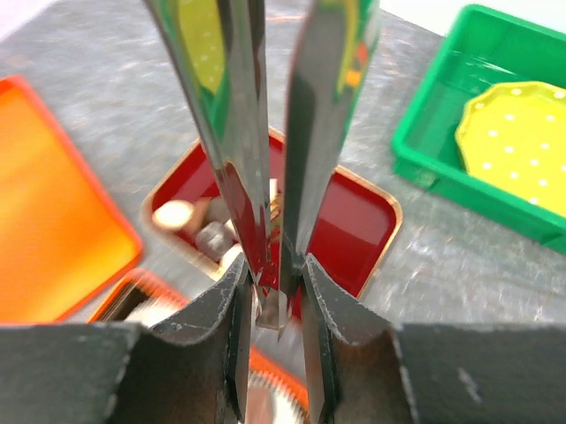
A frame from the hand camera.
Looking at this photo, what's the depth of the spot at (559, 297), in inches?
13.6 inches.

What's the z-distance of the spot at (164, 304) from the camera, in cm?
31.7 centimeters.

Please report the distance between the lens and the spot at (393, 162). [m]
0.407 meters.

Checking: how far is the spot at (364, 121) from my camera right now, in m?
0.430 meters.

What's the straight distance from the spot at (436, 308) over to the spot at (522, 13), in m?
0.390 meters.

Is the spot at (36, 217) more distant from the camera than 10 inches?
Yep.

